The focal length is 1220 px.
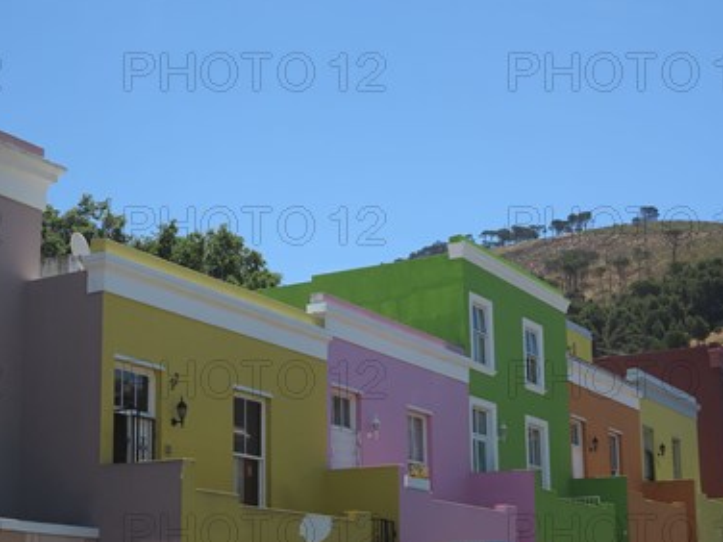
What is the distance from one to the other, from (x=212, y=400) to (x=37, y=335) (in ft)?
9.85

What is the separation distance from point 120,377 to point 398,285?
12.1m

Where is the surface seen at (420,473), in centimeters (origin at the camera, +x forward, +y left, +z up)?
(2589, -125, -432)

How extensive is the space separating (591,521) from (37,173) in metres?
17.7

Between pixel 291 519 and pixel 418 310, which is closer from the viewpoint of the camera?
pixel 291 519

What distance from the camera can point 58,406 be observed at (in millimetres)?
17636

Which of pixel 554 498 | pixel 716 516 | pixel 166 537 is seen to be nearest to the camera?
pixel 166 537

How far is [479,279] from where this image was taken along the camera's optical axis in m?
29.1

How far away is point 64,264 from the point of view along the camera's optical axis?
1944 centimetres

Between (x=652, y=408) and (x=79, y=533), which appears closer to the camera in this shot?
(x=79, y=533)

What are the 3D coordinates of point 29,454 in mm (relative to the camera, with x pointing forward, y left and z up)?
(17710, 4885, -2702)

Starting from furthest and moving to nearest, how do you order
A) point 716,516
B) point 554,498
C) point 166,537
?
point 716,516 → point 554,498 → point 166,537

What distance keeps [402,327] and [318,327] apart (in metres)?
3.55

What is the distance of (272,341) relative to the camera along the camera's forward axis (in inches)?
834

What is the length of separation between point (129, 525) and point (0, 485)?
2261 millimetres

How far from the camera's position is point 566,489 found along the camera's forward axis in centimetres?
3274

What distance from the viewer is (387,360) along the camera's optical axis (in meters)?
25.1

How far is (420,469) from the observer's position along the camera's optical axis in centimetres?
2592

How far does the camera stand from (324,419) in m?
22.4

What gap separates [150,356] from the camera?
18.3m

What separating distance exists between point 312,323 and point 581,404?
1526cm

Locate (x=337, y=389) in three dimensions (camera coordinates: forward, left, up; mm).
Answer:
(23686, 468, -2302)

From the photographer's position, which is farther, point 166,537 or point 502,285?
point 502,285
